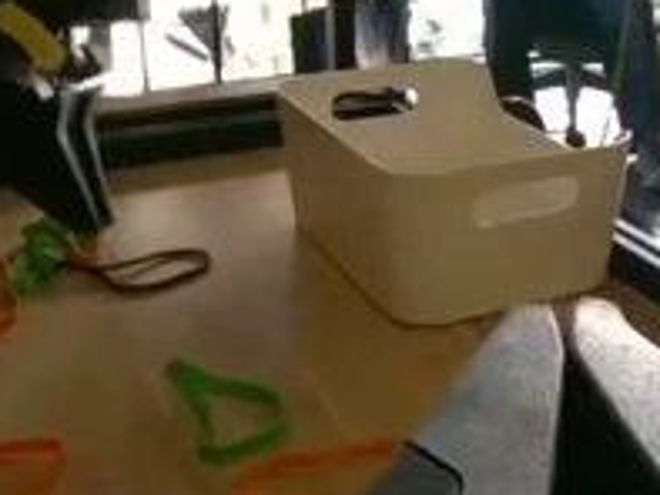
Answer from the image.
The spot at (269, 108) appears at a camera distance of 84 centimetres.
The depth at the spot at (149, 269) is 60 centimetres.
Between the spot at (273, 128) and the spot at (269, 108), the distance is 4 centimetres.
By my estimate, the spot at (273, 128) is 80 centimetres from the camera.
When the spot at (574, 396) and the spot at (618, 178) are compared by camera distance, the farther is the spot at (618, 178).
